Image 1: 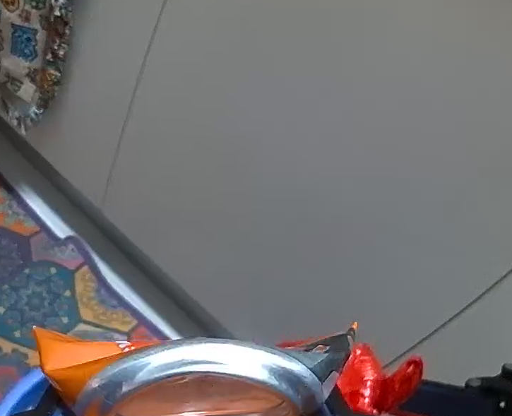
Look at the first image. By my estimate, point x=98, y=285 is 0.624 meters from the camera.
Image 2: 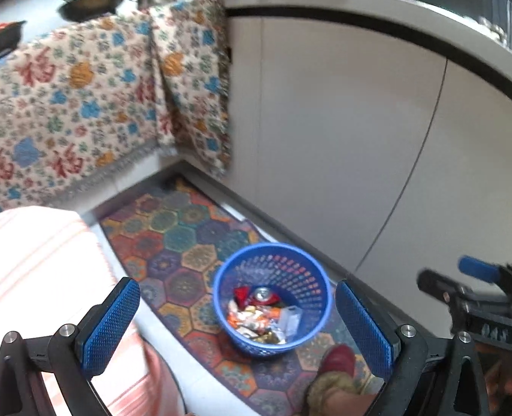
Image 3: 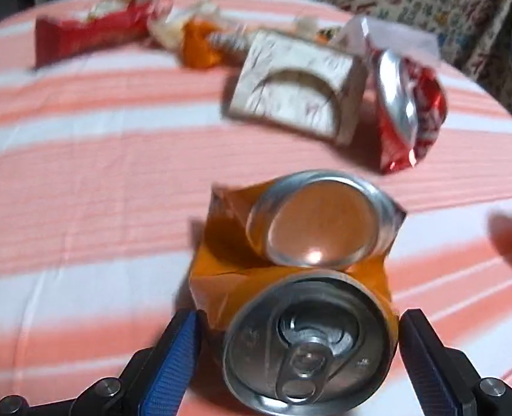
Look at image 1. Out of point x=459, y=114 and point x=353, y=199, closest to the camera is point x=459, y=114.
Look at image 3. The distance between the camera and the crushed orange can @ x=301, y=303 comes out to 0.099 meters.
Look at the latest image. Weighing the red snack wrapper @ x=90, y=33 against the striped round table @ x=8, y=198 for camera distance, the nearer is the striped round table.
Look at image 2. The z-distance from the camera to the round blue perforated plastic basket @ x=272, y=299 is 0.614 meters.
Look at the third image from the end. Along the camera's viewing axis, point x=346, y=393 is 0.179 meters out.
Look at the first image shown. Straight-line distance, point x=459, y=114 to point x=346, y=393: 0.239 meters.
